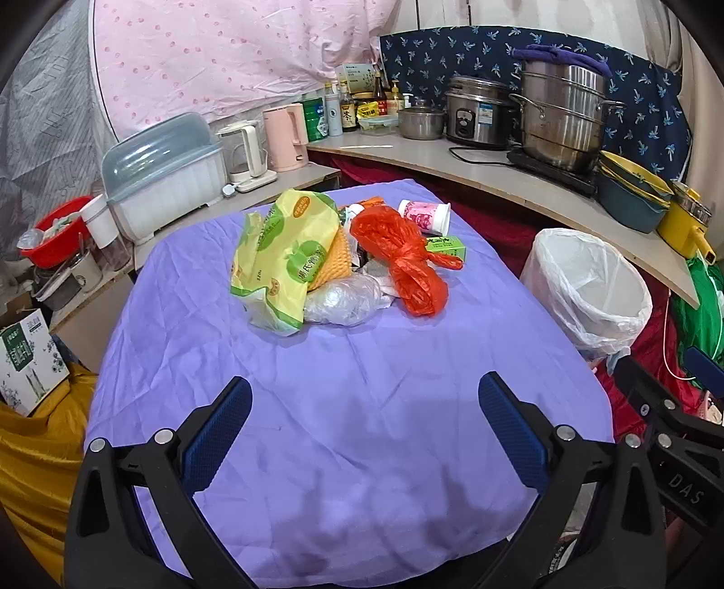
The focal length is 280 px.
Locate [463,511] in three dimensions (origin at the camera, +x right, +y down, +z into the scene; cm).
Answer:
(8.6, 18.5, 17.2)

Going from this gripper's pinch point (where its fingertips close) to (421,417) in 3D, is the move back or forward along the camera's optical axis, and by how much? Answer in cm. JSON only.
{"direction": "forward", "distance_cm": 11.3}

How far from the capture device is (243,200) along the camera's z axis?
74.6cm

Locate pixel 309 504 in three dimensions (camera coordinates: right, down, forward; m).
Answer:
(-0.046, 0.180, 0.186)

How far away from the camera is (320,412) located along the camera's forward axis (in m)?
0.253

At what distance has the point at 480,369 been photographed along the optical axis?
27.7 cm

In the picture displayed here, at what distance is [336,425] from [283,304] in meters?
0.142

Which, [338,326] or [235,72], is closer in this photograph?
[338,326]

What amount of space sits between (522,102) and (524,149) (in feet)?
0.491

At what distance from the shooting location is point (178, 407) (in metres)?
0.249

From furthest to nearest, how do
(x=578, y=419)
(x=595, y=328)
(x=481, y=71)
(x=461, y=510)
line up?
(x=481, y=71) > (x=595, y=328) > (x=578, y=419) > (x=461, y=510)

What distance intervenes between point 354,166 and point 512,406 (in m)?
0.933

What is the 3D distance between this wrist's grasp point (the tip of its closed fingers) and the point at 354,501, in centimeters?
15.2

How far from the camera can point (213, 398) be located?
262 millimetres

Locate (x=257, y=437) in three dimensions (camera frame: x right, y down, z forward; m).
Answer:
(-0.103, 0.140, 0.232)

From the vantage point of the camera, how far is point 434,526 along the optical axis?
6.52 inches

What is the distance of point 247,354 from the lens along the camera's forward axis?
0.304m

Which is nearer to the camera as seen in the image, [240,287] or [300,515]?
[300,515]

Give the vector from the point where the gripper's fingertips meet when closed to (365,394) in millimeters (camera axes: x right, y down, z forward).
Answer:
(3, 65, 135)

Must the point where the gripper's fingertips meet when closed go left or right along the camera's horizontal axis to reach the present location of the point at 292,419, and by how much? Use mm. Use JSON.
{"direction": "left", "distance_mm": 68}

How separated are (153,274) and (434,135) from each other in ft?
3.260

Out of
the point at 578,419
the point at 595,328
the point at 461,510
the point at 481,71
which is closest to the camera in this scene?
the point at 461,510

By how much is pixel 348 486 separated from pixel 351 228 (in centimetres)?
28.3

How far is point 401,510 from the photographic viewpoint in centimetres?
18.0

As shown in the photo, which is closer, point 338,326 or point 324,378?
point 324,378

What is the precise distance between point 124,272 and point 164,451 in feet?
2.490

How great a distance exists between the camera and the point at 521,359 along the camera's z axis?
0.921 feet
